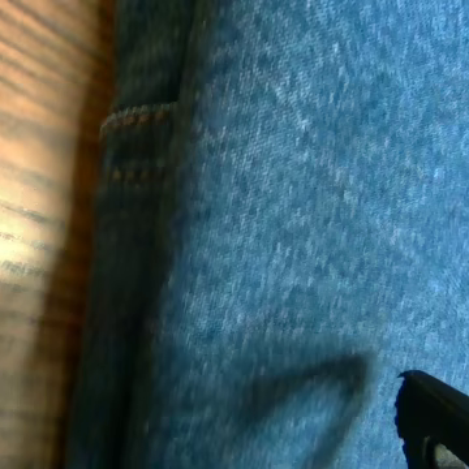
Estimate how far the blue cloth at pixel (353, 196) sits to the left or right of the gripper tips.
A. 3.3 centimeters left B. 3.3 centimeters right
B. 3.3 centimeters right
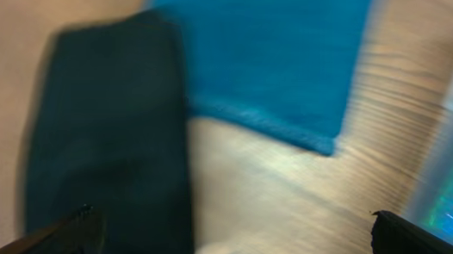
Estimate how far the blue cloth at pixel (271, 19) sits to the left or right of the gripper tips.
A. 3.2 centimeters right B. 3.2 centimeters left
A. 3.2 centimeters right
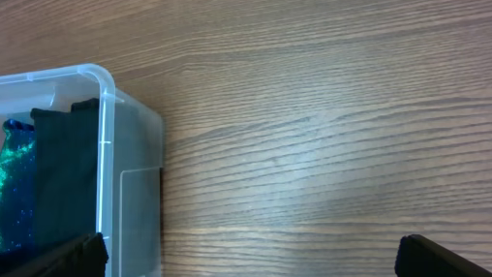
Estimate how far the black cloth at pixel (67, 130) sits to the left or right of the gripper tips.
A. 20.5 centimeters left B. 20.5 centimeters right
A. 20.5 centimeters left
